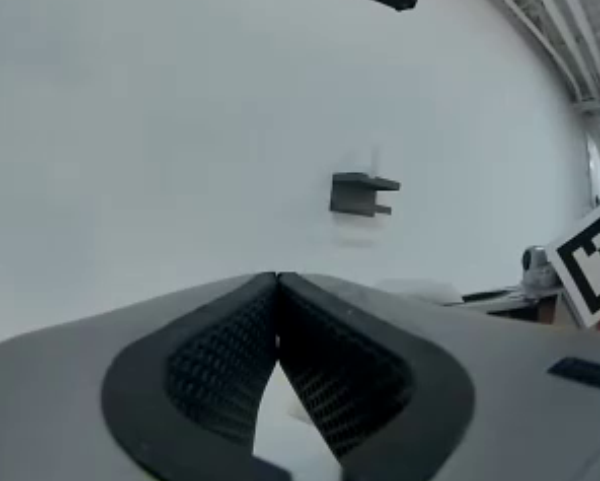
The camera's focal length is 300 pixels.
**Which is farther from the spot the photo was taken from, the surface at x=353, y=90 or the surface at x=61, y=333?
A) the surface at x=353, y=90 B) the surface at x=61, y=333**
A) the surface at x=353, y=90

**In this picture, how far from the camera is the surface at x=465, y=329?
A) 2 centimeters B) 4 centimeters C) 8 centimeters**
C) 8 centimeters

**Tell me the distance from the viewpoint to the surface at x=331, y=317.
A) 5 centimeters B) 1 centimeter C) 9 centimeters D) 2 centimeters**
C) 9 centimeters

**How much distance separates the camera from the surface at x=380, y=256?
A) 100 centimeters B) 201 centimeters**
A) 100 centimeters

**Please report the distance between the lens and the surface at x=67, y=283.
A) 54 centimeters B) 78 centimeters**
A) 54 centimeters

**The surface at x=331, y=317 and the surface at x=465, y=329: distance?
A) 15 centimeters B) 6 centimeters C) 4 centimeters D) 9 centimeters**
C) 4 centimeters

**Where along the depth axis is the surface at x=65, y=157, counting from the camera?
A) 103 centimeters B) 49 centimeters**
B) 49 centimeters

